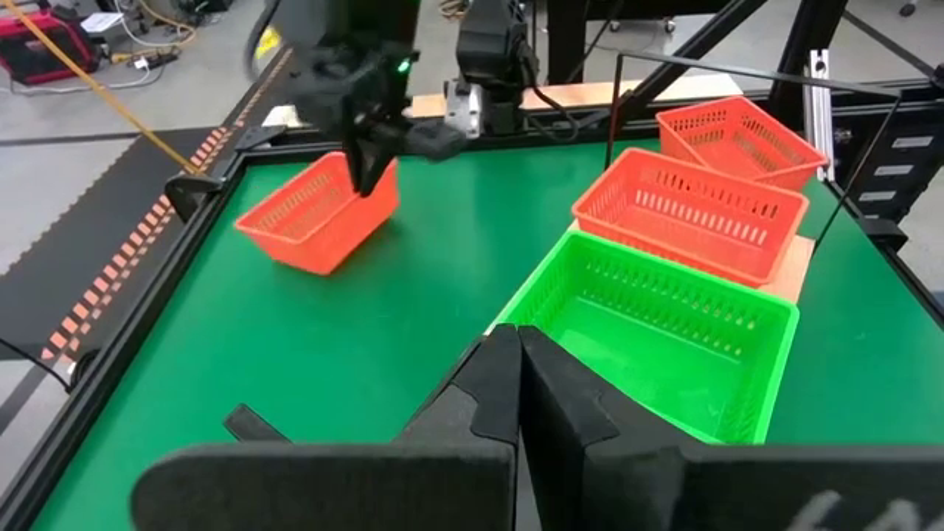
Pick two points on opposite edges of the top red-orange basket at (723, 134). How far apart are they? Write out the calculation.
Physical size ≈ 18.1 cm
Edges: (660, 112), (825, 164)
Size in the image = sqrt((825 - 660)^2 + (164 - 112)^2) = 173 px
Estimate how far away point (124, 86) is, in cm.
305.4
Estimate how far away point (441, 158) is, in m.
0.406
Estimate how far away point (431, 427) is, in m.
0.063
